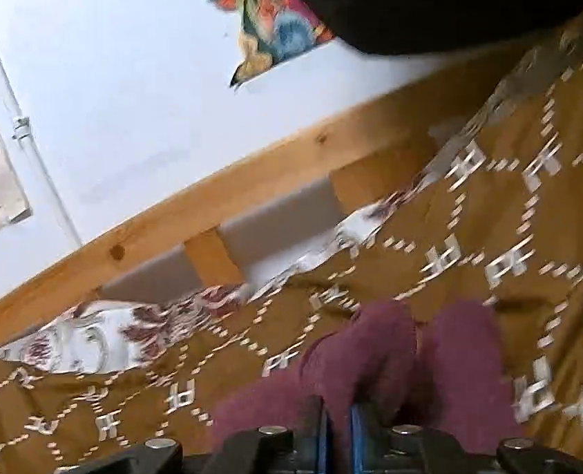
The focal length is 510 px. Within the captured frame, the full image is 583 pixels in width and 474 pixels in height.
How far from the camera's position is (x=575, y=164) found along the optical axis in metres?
0.281

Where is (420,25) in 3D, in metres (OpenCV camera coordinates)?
(0.083, -0.144, 0.320)

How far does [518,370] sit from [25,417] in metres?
0.496

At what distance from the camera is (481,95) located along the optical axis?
20.68 inches

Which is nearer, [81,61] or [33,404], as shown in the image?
[33,404]

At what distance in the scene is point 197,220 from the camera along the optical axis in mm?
605

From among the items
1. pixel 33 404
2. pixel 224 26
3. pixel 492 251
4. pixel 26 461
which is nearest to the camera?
pixel 492 251

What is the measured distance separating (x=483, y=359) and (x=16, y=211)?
2.371 feet

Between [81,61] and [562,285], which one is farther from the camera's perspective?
[81,61]

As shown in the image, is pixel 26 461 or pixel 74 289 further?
pixel 74 289

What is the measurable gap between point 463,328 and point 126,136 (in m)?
0.570

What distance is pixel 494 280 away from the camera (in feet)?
0.969

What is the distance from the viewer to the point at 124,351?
0.582 m

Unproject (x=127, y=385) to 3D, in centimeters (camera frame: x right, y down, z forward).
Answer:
(-17.7, 15.4, 51.2)

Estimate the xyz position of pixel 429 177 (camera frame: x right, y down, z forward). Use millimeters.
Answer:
(134, -60, 491)

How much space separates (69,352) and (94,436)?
0.160 metres

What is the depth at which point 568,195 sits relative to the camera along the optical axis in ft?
0.914

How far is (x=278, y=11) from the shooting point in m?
0.600

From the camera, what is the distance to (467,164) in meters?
0.369

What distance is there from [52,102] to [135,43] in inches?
5.90

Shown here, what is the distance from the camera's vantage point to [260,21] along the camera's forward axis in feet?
1.987

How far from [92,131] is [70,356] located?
0.986 feet

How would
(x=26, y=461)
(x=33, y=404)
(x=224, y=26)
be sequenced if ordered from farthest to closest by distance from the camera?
(x=224, y=26), (x=33, y=404), (x=26, y=461)
